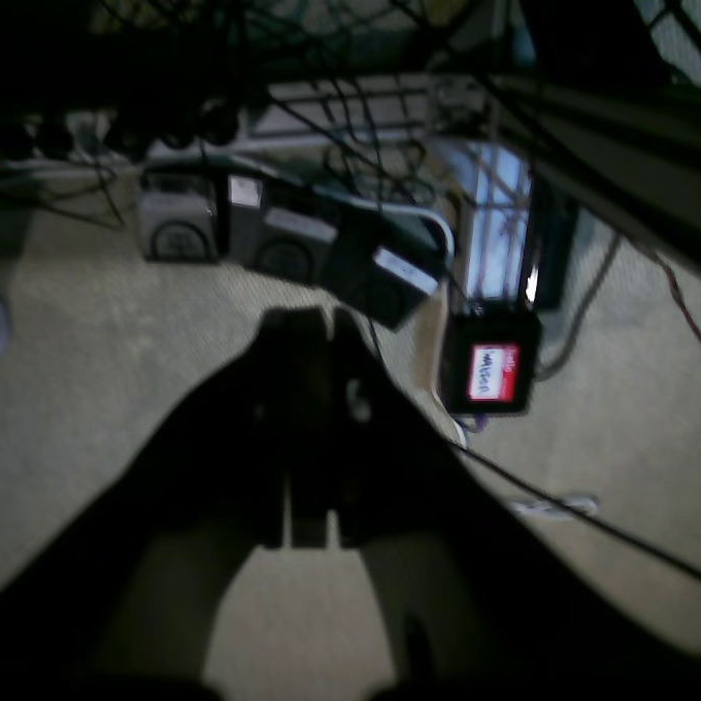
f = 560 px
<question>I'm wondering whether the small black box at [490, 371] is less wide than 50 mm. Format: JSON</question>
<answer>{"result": false}</answer>
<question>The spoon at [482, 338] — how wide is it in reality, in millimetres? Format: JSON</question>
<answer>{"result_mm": null}</answer>
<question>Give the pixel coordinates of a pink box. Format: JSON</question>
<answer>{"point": null}</answer>
